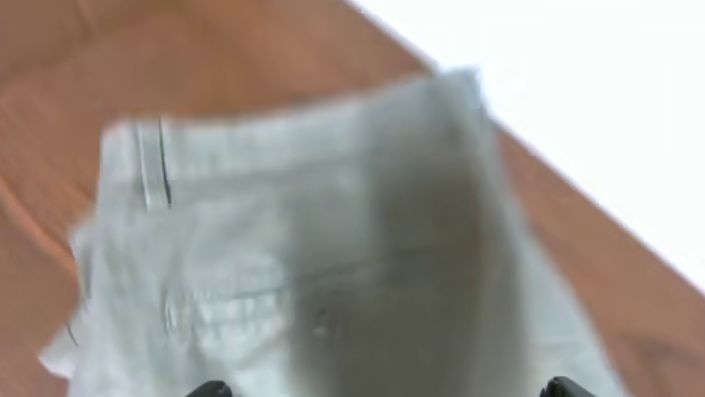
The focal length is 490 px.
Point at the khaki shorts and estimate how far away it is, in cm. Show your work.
Location: (317, 268)
Endpoints: (44, 353), (559, 277)
Size in pixels = √((559 - 44)² + (353 - 277)²) = 521 px
Real size ≈ 39.9 cm
Distance from the camera = focal length · real size / size in pixels = 490 · 39.9 / 521 = 37.5 cm
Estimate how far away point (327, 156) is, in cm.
41.3
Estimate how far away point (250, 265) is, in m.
0.36
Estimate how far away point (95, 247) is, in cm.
33.6
